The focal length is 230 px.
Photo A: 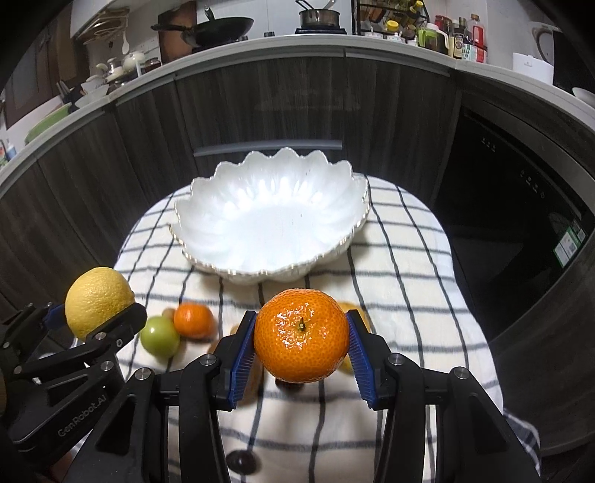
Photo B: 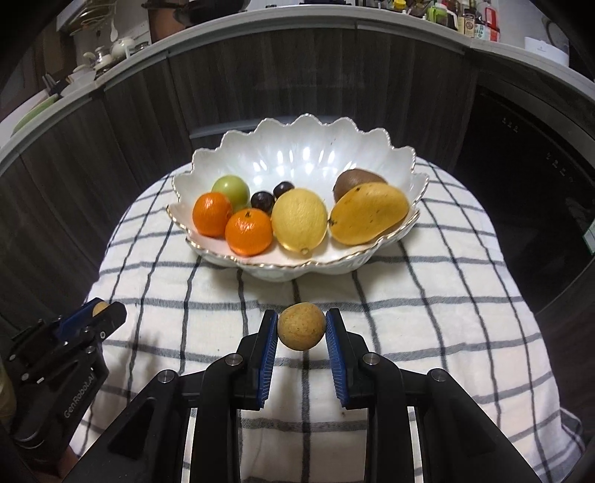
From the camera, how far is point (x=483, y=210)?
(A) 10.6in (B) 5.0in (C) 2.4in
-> A
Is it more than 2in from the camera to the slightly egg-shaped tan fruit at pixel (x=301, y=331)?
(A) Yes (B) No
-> A
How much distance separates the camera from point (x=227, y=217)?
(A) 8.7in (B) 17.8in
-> A
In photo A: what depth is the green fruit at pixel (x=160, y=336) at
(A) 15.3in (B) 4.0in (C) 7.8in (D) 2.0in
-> C
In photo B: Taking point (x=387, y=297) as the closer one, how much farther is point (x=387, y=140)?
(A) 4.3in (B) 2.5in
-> B
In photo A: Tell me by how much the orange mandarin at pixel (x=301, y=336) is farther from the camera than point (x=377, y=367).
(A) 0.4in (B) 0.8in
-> B
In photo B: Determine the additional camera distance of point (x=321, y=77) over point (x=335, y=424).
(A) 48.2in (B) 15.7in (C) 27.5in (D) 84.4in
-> B
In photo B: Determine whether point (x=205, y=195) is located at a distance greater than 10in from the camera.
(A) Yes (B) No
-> B
